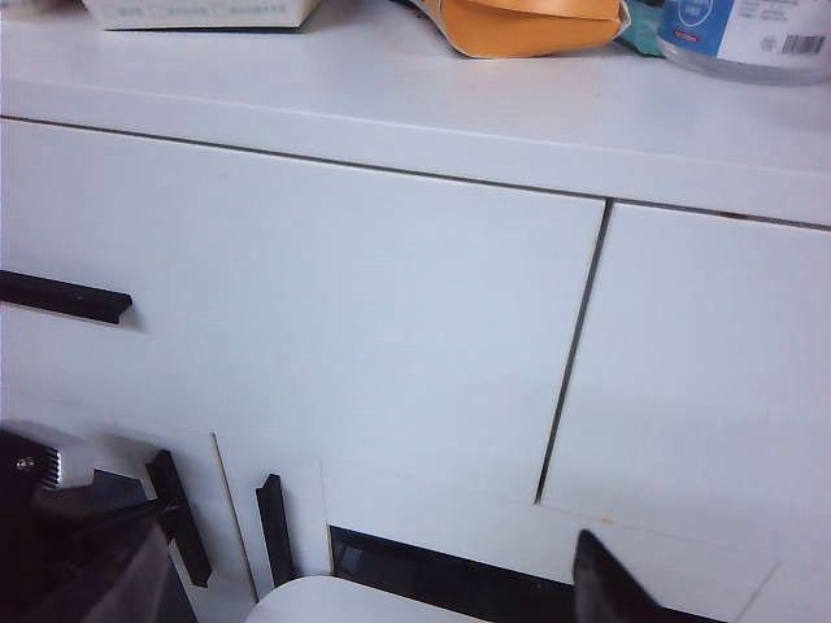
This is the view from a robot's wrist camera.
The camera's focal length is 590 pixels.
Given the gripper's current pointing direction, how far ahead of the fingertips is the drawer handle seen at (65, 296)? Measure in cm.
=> I'd say 19.5 cm.
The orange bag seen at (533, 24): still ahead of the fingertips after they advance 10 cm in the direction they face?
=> yes
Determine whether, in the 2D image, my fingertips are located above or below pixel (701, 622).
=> The fingertips appear above pixel (701, 622) in the 2D image.
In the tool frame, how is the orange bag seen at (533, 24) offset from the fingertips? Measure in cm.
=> You'd move 5.5 cm right, 5.1 cm up and 24.6 cm forward.
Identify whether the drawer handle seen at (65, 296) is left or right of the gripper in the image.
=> For the drawer handle seen at (65, 296), it's left.
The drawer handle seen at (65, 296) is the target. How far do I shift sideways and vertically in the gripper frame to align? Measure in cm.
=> It's 17.7 cm left and 7.0 cm down.
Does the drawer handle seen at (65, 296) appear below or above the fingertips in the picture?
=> The drawer handle seen at (65, 296) appears above the fingertips in the picture.
